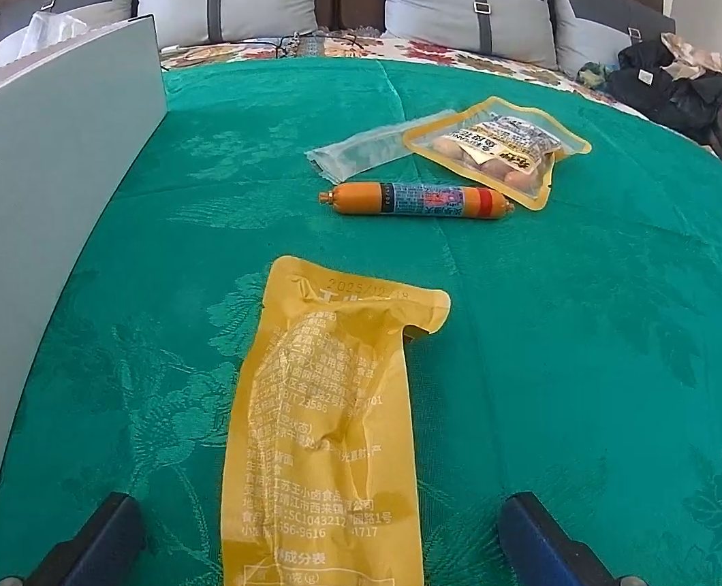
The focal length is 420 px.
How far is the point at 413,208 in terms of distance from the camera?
204mm

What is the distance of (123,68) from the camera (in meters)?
0.239

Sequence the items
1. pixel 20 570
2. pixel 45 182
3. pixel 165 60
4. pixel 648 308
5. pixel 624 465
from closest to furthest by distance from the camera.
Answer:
pixel 20 570, pixel 624 465, pixel 45 182, pixel 648 308, pixel 165 60

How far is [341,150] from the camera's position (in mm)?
229

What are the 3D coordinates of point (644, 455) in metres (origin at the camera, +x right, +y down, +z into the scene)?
(0.108, 0.053, 0.121)

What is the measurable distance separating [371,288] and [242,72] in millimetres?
425

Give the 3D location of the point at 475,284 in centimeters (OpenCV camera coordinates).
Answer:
(5.0, -0.5, 17.7)

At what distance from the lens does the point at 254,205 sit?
21.2 centimetres

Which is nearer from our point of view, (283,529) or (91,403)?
(283,529)

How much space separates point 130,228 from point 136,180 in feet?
0.204

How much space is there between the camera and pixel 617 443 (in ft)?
0.409

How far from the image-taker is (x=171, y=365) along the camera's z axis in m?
0.135

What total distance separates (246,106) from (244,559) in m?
0.354

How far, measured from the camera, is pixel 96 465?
0.341ft

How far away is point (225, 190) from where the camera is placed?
8.77 inches

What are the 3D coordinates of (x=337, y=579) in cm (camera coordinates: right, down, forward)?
(-0.4, 6.0, 7.3)

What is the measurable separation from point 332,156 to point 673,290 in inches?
8.36

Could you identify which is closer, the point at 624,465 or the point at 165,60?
the point at 624,465

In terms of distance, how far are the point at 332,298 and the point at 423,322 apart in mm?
32

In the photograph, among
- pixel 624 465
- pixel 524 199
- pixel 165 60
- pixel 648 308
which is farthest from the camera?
pixel 165 60

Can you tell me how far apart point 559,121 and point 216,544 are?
1.558 feet

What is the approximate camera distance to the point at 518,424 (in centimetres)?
12.8

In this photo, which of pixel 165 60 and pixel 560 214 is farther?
pixel 165 60
